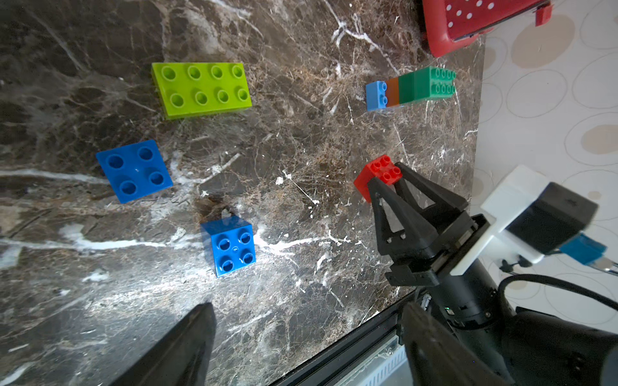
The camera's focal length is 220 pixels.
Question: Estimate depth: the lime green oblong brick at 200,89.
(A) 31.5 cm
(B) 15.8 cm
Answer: B

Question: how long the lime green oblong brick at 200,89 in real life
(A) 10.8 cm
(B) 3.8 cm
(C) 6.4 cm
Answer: C

